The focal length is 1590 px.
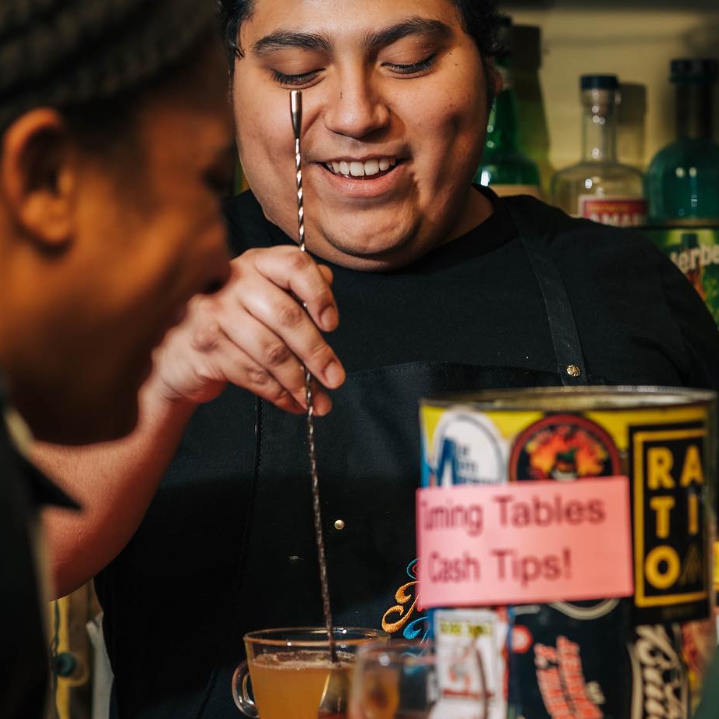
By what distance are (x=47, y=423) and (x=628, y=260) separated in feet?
3.72

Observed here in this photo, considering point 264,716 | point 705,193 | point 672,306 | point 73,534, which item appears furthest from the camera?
point 705,193

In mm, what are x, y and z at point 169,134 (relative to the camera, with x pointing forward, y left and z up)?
(809, 95, 113)

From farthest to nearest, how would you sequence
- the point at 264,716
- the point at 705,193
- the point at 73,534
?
the point at 705,193 → the point at 73,534 → the point at 264,716

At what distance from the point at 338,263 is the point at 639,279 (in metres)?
0.35

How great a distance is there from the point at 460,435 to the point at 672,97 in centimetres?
172

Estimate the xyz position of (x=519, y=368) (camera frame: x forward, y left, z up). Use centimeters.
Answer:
(175, -18, -1)

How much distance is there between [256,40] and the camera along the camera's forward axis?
5.77 ft

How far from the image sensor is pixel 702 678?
31.5 inches

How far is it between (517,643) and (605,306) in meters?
1.08

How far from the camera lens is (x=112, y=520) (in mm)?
1554

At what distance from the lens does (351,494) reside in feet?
5.48

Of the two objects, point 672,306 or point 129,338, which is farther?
point 672,306

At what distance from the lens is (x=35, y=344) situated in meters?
0.78

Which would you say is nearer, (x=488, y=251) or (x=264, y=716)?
(x=264, y=716)

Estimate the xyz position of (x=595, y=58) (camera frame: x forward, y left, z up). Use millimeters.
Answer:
(2393, -355, 453)

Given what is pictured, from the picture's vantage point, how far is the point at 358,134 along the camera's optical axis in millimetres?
1703

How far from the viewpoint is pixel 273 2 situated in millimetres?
1745

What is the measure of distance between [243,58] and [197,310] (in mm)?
451

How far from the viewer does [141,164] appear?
0.80 metres

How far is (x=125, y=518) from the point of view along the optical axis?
1.56 meters

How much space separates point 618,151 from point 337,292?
73 cm

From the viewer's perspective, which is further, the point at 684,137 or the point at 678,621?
the point at 684,137
